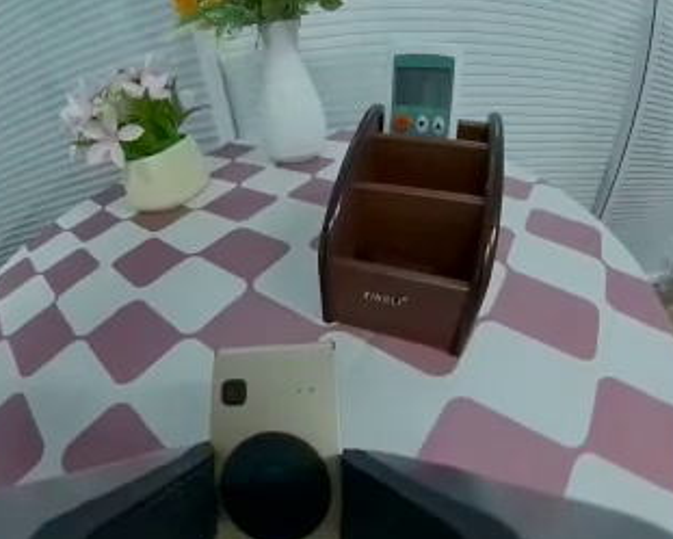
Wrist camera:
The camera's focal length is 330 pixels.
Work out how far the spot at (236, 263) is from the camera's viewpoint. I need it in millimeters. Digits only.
301
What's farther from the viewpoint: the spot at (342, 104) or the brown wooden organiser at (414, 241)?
spot at (342, 104)
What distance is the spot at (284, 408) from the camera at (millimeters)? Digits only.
92
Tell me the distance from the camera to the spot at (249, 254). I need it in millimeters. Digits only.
311
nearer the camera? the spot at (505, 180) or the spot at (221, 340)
spot at (221, 340)
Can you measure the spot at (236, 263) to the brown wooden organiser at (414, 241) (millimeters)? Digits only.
166
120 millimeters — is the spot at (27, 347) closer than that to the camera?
no
